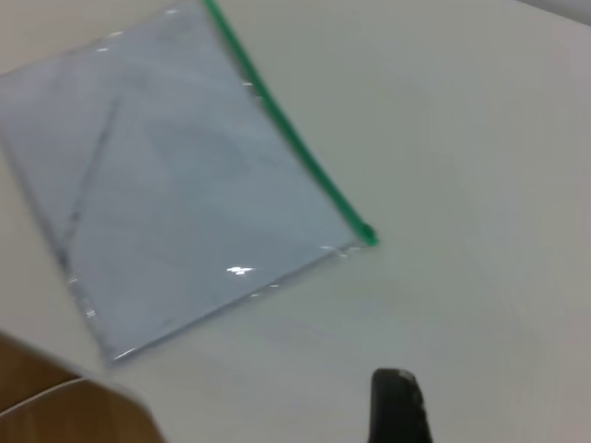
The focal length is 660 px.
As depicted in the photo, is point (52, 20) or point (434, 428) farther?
point (52, 20)

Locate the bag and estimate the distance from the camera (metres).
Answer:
(172,164), 0.569 metres

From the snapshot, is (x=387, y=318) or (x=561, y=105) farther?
(x=561, y=105)

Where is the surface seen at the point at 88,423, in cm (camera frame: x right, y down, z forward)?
(-40.4, 39.6, 128.7)

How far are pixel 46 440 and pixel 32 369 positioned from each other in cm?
15.0

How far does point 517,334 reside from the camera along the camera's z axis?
51.2 cm

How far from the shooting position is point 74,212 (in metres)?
0.535

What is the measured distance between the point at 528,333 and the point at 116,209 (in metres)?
0.341

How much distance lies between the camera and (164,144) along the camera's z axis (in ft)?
1.903

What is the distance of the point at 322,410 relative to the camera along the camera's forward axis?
466 millimetres

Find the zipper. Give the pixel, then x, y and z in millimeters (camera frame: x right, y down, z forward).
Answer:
[286,126], at (-8, -87, 603)

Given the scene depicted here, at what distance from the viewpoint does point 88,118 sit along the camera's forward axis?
0.588m

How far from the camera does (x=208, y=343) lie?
0.485 metres

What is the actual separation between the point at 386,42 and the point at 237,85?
163 mm

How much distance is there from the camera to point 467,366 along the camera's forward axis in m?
0.494

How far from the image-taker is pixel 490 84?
2.153 feet

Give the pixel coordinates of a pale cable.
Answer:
(34, 397)

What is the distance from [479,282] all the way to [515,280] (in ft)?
0.098

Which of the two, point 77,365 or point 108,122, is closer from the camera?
point 77,365

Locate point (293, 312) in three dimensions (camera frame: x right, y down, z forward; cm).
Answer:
(-0.1, 7.0, 50.5)
